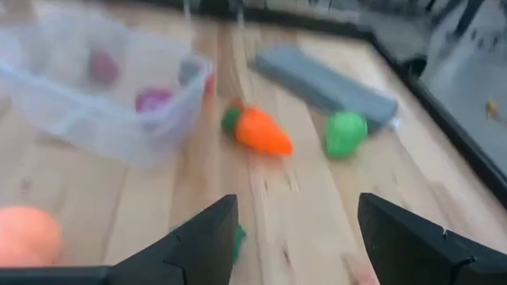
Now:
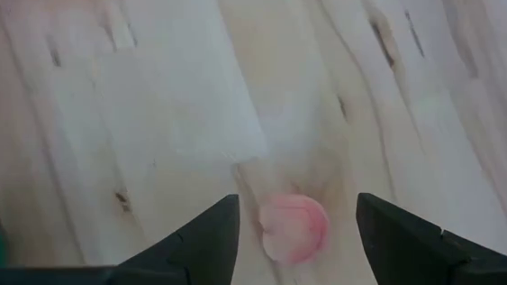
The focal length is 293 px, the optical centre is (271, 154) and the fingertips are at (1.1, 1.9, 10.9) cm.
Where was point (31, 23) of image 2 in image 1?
[259, 174]
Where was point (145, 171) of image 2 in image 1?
[299, 251]
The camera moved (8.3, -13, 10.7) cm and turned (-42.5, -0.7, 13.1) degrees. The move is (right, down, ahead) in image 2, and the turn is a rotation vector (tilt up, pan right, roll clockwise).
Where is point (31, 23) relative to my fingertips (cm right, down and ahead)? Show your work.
Same point in image 1: (259, 174)
Lens distortion: small
Corrected for the turn = (259, 174) rotated by (42.5, 0.7, -13.1) degrees = (236, -74)
Shift in x = 236 − 31 = 205 px
Pixels from centre = 236 − 271 = -35 px
Depth = (focal length × move right − pixels from centre × move ahead) / shift = (293 × 8.3 − (-35) × 10.7) / 205 = (2431.9 − (-374.5)) / 205 = 2806.4 / 205 = 13.7 cm
Right of the camera = (x − centre x) × depth / focal length = (31 − 271) × 13.7 / 293 = -11.2 cm
Down from the camera = (y − centre y) × depth / focal length = (23 − 154) × 13.7 / 293 = -6.1 cm
From the fingertips = (right, down, depth) − fingertips = (-11.2, -6.1, 13.7) − (1.1, 1.9, 10.9) = (-12.3, -8.0, 2.8) cm
Between the fingers? no
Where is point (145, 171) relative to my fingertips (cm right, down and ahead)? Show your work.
Same point in image 1: (299, 251)
Lens distortion: small
Corrected for the turn = (299, 251) rotated by (42.5, 0.7, -13.1) degrees = (300, 14)
Shift in y = 14 − 171 = -157 px
Pixels from centre = 14 − 154 = -140 px
Depth = (focal length × move down − pixels from centre × move ahead) / shift = (293 × (-13) − (-140) × 10.7) / (-157) = (-3809 − (-1498)) / (-157) = -2311 / (-157) = 14.7 cm
Right of the camera = (x − centre x) × depth / focal length = (145 − 271) × 14.7 / 293 = -6.3 cm
Down from the camera = (y − centre y) × depth / focal length = (171 − 154) × 14.7 / 293 = 0.9 cm
From the fingertips = (right, down, depth) − fingertips = (-6.3, 0.9, 14.7) − (1.1, 1.9, 10.9) = (-7.4, -1.0, 3.8) cm
Between the fingers? no
